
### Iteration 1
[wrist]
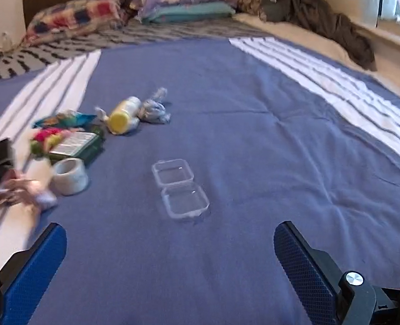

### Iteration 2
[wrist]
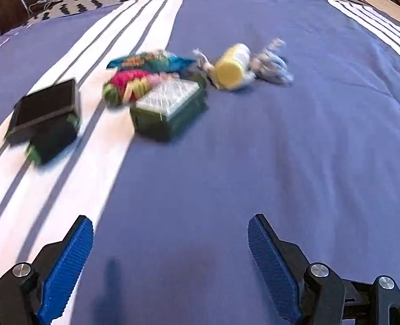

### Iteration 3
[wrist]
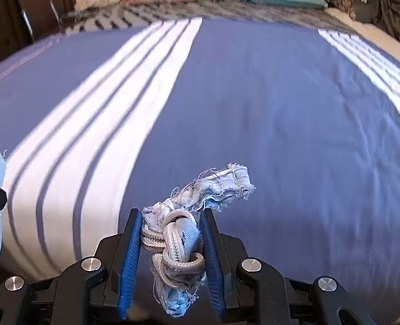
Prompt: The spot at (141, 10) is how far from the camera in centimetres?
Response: 127.5 cm.

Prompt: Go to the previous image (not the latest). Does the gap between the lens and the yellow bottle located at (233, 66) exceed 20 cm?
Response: yes

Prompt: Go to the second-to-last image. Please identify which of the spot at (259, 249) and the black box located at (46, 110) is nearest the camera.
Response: That's the spot at (259, 249).

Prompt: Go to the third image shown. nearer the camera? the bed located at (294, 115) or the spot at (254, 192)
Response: The spot at (254, 192) is the nearer one.

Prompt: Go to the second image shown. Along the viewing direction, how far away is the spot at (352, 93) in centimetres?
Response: I'd estimate 25.1 cm.

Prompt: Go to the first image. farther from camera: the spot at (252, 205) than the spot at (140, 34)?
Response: no

